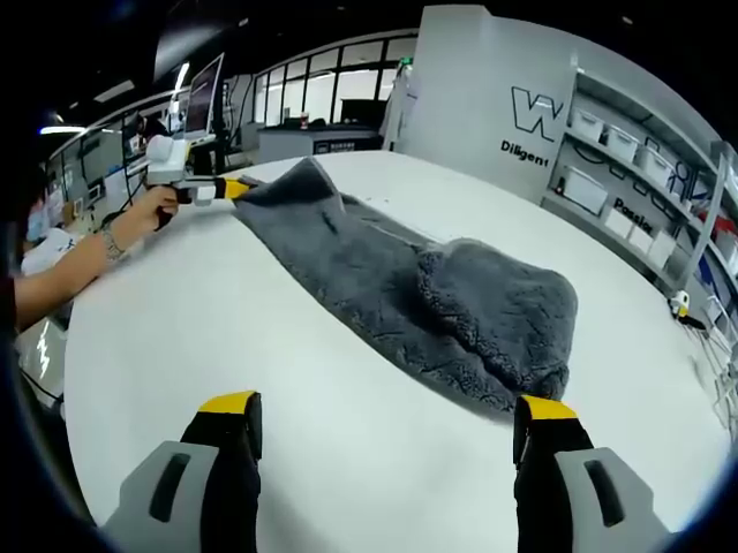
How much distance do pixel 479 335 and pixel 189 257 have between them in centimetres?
35.0

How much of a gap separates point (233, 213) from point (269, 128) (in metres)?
2.731

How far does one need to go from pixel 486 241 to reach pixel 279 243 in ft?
1.051

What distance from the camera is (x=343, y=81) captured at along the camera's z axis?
10.051 ft

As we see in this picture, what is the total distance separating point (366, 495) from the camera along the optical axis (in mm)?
105

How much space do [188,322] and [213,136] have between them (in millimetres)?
571

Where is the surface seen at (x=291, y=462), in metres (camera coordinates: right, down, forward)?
(-0.057, 0.108, 0.114)

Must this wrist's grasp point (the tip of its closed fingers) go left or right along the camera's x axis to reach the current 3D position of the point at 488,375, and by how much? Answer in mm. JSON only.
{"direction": "right", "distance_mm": 66}

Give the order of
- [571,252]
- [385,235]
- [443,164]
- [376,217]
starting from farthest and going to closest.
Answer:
[443,164]
[571,252]
[376,217]
[385,235]

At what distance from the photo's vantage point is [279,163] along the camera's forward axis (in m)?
0.674

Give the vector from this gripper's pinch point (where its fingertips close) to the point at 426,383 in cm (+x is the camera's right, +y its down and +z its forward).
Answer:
(2.2, 1.7, 4.7)

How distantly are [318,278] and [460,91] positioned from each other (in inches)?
107.44

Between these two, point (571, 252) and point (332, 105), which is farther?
point (332, 105)

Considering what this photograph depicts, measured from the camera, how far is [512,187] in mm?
2077

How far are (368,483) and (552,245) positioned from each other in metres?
0.550

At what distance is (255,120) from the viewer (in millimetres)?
4547

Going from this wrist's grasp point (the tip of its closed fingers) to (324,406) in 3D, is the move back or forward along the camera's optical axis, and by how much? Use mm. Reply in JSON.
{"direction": "forward", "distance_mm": 22}

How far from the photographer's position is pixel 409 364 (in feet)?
0.577

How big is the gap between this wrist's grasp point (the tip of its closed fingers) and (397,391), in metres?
0.044

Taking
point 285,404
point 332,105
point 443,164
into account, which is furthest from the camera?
point 332,105

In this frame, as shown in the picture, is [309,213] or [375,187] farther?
[375,187]

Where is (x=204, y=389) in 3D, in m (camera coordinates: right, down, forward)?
(-0.134, 0.077, 0.135)

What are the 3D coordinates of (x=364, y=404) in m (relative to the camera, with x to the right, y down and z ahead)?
(-0.012, 0.081, 0.156)

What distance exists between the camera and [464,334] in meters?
0.175

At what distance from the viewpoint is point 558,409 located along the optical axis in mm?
79

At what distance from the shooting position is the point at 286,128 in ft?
6.546

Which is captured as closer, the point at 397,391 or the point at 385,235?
the point at 397,391
